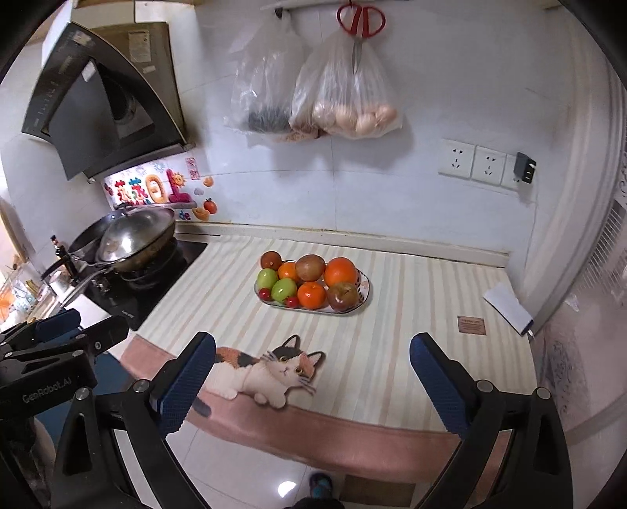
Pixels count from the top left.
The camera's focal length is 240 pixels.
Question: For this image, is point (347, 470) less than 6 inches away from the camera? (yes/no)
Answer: No

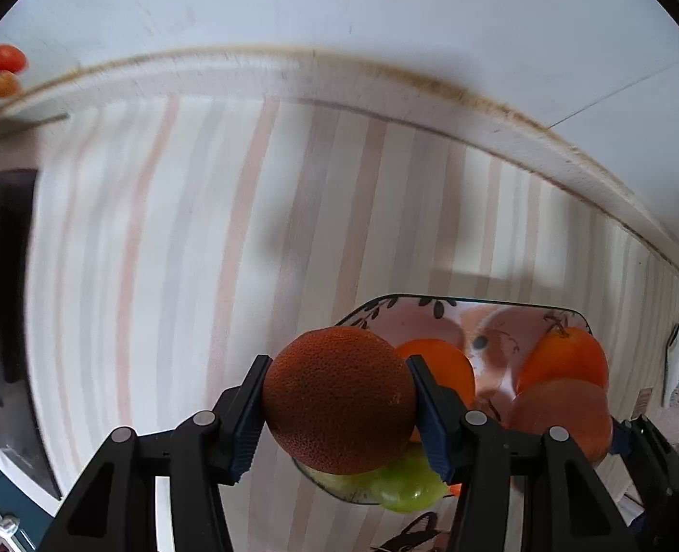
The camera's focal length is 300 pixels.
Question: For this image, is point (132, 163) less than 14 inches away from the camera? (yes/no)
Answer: Yes

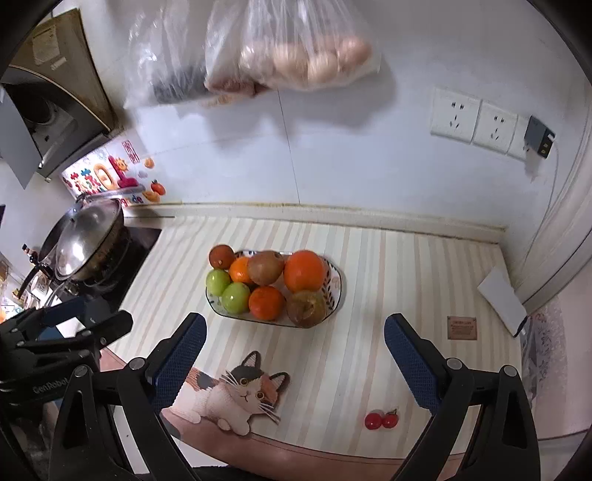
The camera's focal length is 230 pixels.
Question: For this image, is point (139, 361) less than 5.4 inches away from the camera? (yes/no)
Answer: Yes

